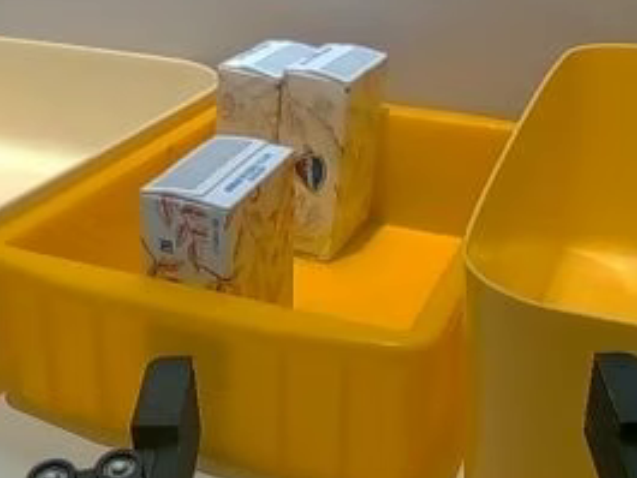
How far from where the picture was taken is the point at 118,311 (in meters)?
0.330

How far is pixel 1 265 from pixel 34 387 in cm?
5.7

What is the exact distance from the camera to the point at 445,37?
0.508m

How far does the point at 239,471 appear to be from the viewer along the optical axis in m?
0.351

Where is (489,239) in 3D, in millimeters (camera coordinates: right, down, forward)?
(56, 0, 310)

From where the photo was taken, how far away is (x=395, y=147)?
0.522 metres

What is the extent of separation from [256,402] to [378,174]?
227mm

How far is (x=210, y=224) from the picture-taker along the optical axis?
317 millimetres

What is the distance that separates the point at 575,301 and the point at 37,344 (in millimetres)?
263

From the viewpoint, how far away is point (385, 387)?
1.006 feet

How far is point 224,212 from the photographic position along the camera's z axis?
31.3cm

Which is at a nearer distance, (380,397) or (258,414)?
(380,397)

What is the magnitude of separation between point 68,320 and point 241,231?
7.4 centimetres

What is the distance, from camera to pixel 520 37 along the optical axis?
0.492 meters

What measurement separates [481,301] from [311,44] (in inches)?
13.00

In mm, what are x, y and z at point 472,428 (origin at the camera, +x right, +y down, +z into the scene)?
(43, 53, 268)

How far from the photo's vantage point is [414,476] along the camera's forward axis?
33.2 cm

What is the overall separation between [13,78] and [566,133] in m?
0.363

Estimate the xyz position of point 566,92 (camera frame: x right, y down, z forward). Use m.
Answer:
(0.120, -0.071, 0.452)
